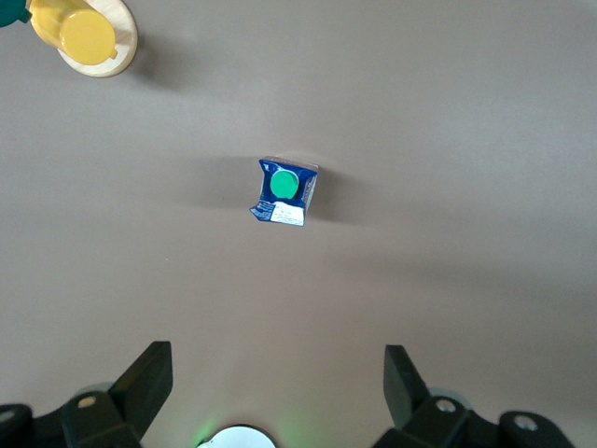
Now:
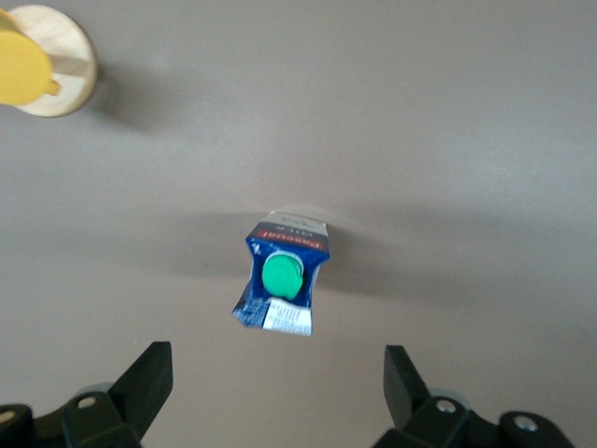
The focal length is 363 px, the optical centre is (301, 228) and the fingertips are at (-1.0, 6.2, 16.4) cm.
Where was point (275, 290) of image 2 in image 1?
[279, 194]
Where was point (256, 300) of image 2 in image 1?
[266, 202]
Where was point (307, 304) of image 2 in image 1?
[301, 205]
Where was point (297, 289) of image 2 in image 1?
[294, 192]
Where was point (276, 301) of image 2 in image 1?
[280, 203]
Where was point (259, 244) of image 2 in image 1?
[268, 164]
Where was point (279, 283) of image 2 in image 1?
[282, 189]
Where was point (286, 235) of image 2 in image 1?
[287, 161]
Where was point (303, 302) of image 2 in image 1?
[298, 204]
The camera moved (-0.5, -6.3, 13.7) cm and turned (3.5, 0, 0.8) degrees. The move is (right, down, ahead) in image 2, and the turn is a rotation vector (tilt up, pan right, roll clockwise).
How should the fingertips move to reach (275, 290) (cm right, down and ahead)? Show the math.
Match in image 1: (279, 194)
Lens distortion: small
Corrected for the turn = (279, 194) rotated by (-3.5, 0, -0.8) degrees = (279, 217)
Disparity in y = 217 - 290 = -73 px
Pixels from centre = 217 - 228 = -11 px
Depth = (focal length * move down - pixels from centre * move ahead) / disparity = (363 * (-6.3) - (-11) * 13.7) / (-73) = (-2286.9 - (-150.7)) / (-73) = -2136.2 / (-73) = 29.3 cm
Right of the camera = (x - centre x) * depth / focal length = (275 - 301) * 29.3 / 363 = -2.1 cm
Down from the camera = (y - centre y) * depth / focal length = (290 - 228) * 29.3 / 363 = 5.0 cm
Offset = (right, down, depth) - fingertips = (-2.1, 5.0, 29.3) - (-1.0, 6.2, 16.4) = (-1.1, -1.2, 12.9) cm
Is that point where the fingertips would close? no
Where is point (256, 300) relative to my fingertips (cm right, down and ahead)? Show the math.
Match in image 1: (266, 202)
Lens distortion: small
Corrected for the turn = (266, 202) rotated by (-3.5, 0, -0.8) degrees = (266, 225)
Disparity in y = 225 - 300 = -75 px
Pixels from centre = 225 - 228 = -3 px
Depth = (focal length * move down - pixels from centre * move ahead) / disparity = (363 * (-6.3) - (-3) * 13.7) / (-75) = (-2286.9 - (-41.1)) / (-75) = -2245.8 / (-75) = 29.9 cm
Right of the camera = (x - centre x) * depth / focal length = (256 - 301) * 29.9 / 363 = -3.7 cm
Down from the camera = (y - centre y) * depth / focal length = (300 - 228) * 29.9 / 363 = 5.9 cm
Offset = (right, down, depth) - fingertips = (-3.7, 5.9, 29.9) - (-1.0, 6.2, 16.4) = (-2.7, -0.3, 13.5) cm
Is that point where the fingertips would close? no
